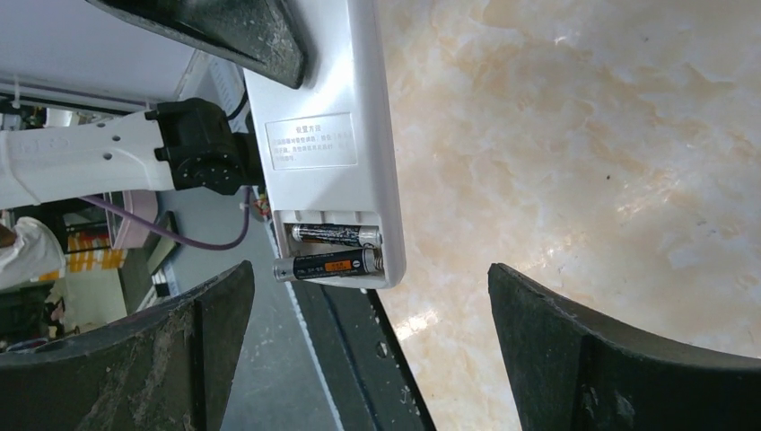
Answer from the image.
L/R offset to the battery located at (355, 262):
left by 0.6 cm
